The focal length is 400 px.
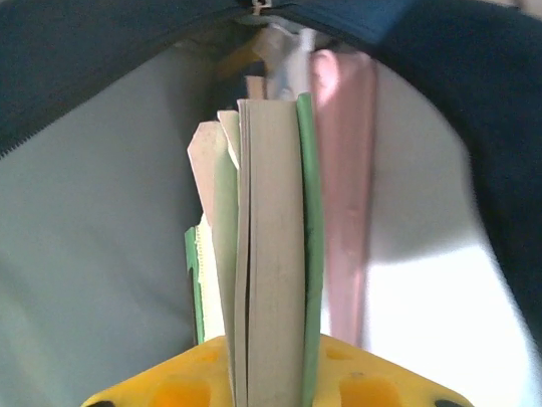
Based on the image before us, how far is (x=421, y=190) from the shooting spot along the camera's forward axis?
224 mm

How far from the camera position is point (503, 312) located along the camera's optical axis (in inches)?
6.96

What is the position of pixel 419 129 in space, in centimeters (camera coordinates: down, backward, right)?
(-4.2, -22.5, 8.3)

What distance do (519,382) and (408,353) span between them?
3.17 inches

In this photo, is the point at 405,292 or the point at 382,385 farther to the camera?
the point at 405,292

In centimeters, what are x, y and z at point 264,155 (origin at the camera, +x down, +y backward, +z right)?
(-0.9, -7.4, -0.1)

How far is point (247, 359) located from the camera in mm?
64

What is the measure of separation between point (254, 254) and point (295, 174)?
17 mm

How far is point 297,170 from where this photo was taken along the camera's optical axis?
7.5cm

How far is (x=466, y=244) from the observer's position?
196mm

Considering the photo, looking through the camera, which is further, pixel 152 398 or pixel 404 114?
pixel 404 114

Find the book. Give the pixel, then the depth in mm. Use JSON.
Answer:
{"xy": [269, 269], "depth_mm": 68}

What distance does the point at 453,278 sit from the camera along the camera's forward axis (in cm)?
20.5

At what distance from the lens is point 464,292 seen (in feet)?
0.650

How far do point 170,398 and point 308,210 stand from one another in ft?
0.137

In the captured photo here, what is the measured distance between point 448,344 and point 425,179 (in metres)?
0.090

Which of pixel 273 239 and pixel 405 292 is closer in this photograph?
pixel 273 239

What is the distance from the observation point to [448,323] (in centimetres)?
21.1
